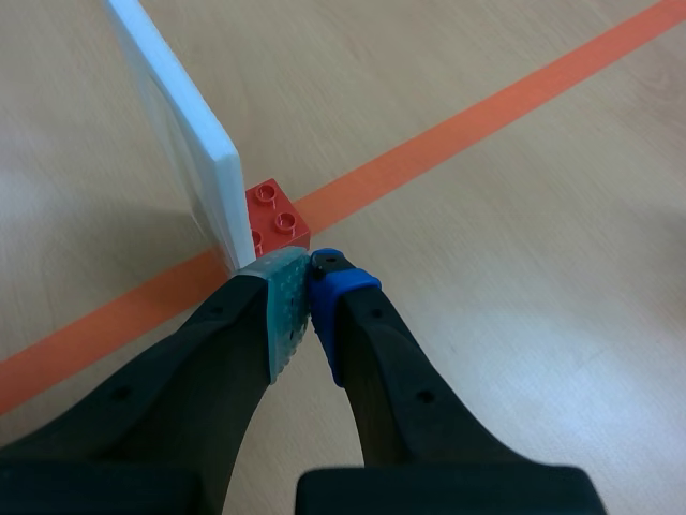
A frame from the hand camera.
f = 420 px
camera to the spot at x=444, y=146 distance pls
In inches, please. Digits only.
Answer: 8.8
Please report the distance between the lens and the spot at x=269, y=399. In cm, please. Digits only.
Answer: 17.1
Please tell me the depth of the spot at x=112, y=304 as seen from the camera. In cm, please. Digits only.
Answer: 18.0
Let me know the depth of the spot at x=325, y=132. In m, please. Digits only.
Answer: 0.220
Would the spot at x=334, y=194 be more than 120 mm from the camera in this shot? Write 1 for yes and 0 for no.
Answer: 1
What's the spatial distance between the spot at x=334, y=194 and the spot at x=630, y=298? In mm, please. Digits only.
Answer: 151
